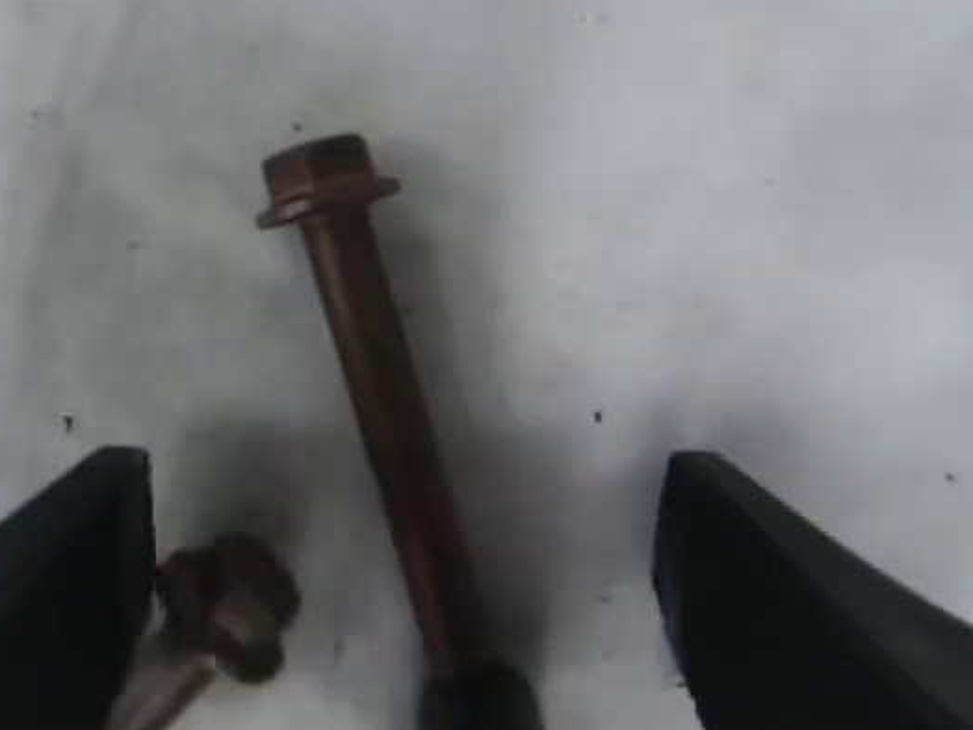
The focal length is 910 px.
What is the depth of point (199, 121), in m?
0.137
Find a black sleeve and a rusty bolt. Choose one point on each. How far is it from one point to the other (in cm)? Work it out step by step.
Black sleeve: at (478, 719), depth ≈ 11.1 cm
Rusty bolt: at (372, 374), depth ≈ 12.4 cm
Offset in the image plane ≈ 4.2 cm
Depth offset = 12.4 - 11.1 = 1.3 cm
Distance = sqrt(offset in the image plane^2 + depth offset^2) = sqrt(4.2^2 + 1.3^2) = 4.4 cm
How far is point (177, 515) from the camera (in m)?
0.135
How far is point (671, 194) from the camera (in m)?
0.136
